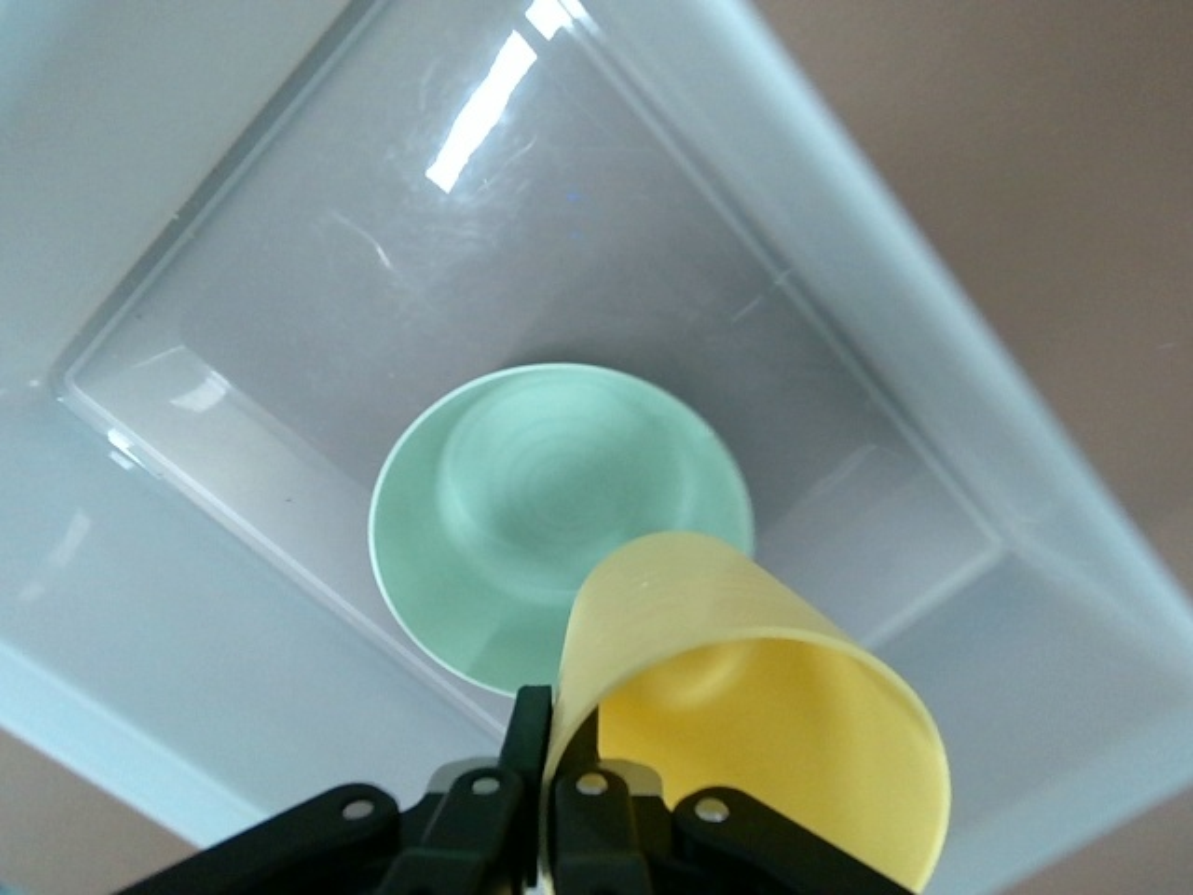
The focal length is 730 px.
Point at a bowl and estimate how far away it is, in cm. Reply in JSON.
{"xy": [558, 523], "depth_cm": 27.1}
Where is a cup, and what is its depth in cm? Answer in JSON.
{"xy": [755, 716], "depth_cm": 19.9}
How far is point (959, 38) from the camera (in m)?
0.217
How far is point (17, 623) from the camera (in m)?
0.204
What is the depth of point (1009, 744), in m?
0.236
